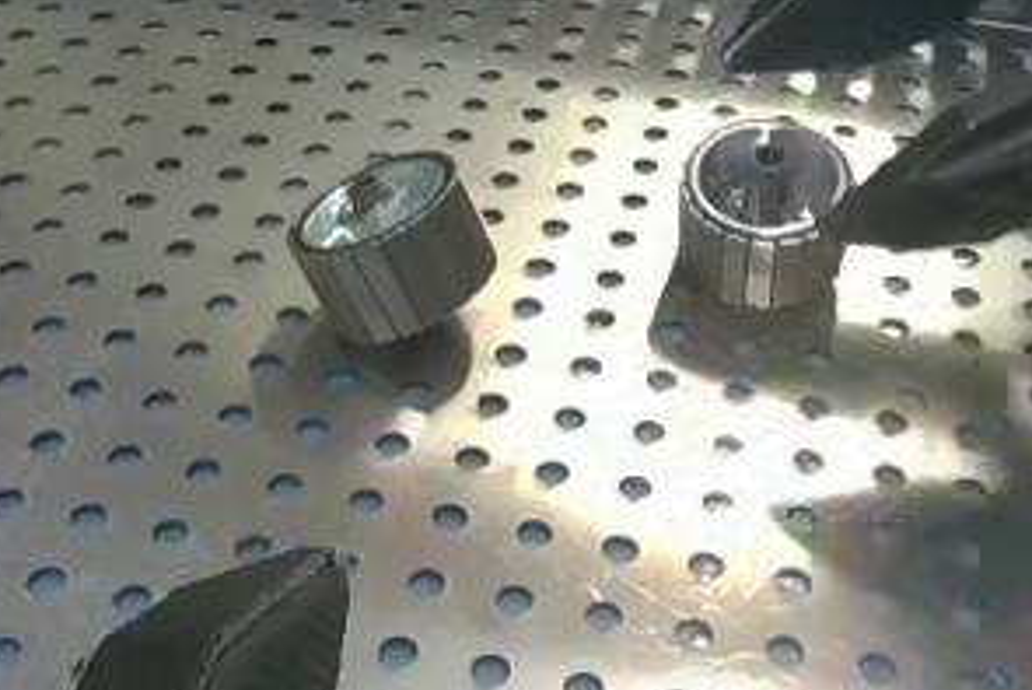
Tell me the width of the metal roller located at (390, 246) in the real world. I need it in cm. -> 3.3 centimetres
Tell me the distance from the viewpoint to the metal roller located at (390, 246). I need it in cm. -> 24.7 centimetres
